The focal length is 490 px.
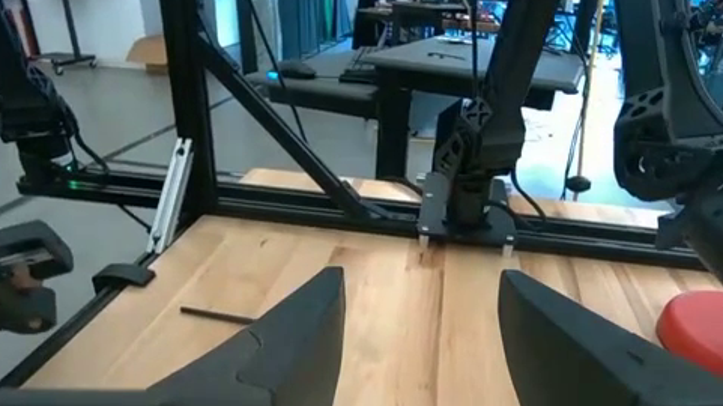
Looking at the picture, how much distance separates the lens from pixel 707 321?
454 mm

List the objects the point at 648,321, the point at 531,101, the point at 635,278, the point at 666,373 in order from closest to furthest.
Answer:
the point at 666,373 → the point at 648,321 → the point at 635,278 → the point at 531,101

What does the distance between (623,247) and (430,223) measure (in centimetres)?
24.8

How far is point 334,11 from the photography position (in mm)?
5760

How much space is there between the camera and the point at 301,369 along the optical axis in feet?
0.222

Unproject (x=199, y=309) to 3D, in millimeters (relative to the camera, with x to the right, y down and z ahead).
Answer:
(-163, 107, 493)

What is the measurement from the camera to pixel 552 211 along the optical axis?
0.724m

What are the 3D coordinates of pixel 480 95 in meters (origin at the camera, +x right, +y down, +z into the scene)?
(0.138, -0.124, 0.564)

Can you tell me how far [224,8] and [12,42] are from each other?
4.960m

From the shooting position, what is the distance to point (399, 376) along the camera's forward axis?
1.369 ft

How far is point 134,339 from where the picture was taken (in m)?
0.454

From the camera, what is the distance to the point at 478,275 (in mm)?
569

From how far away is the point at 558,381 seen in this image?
0.250 ft

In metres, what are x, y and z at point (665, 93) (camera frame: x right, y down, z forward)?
(0.215, -0.077, 0.337)

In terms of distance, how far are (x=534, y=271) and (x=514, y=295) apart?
1.711ft

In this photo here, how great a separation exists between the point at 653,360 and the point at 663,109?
12.93 inches

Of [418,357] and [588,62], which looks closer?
[418,357]

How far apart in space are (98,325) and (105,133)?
3525mm

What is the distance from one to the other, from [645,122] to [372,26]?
3.502 meters

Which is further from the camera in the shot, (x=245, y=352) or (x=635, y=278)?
(x=635, y=278)

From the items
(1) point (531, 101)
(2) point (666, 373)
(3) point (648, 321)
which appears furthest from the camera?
(1) point (531, 101)

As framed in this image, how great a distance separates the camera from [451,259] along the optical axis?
0.599m

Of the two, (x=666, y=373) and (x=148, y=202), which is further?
(x=148, y=202)
